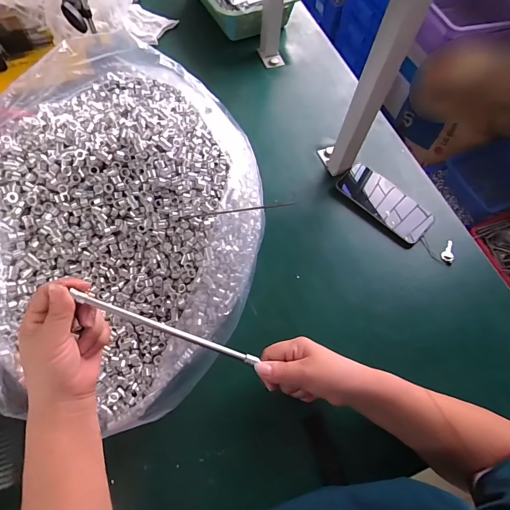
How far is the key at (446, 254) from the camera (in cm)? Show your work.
Edge pixels: (452, 241), (442, 260)
Real size ≈ 3.5 cm
Size in pixels = √((452 − 442)² + (260 − 241)²) = 21 px
Focal length ≈ 340 px
Distance from the camera = focal length × real size ÷ size in pixels = 340 × 3.5 ÷ 21 = 56.7 cm
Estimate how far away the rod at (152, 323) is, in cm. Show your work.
Edge pixels: (70, 294), (256, 363)
Real size ≈ 21.6 cm
Size in pixels = √((256 − 70)² + (363 − 294)²) = 198 px
Distance from the camera = focal length × real size ÷ size in pixels = 340 × 21.6 ÷ 198 = 37.1 cm
